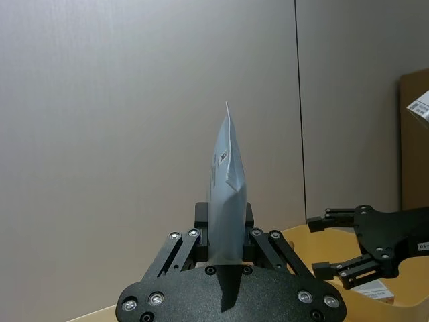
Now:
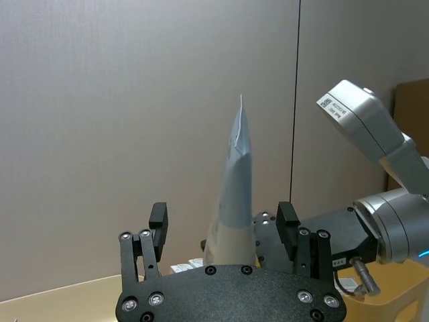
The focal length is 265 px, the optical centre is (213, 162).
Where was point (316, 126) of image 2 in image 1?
[324, 124]
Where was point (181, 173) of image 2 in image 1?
[195, 185]
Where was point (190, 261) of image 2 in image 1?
hidden
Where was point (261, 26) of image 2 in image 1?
[260, 31]
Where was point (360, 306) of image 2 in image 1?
[389, 308]
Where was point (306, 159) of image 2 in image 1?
[316, 159]
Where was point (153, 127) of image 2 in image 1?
[163, 142]
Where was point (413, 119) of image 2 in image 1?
hidden
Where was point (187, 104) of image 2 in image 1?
[194, 116]
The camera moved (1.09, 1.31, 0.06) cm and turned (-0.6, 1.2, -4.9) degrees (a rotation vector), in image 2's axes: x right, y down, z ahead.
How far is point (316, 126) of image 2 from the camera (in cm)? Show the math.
Match in image 1: (324, 124)
Lens distortion: small
With the camera's turn undone = (324, 124) rotated by (0.6, -1.2, 4.9) degrees = (321, 131)
Shift in x = 321 - 316 = 5 px, too small to triangulate
Estimated depth ≈ 66.9 cm
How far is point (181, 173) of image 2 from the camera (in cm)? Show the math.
Match in image 1: (195, 185)
Lens distortion: small
With the camera's turn undone = (195, 185) rotated by (0.6, -1.2, 4.9) degrees = (188, 180)
Shift in x = 188 - 181 = 7 px, too small to triangulate
Estimated depth ≈ 49.1 cm
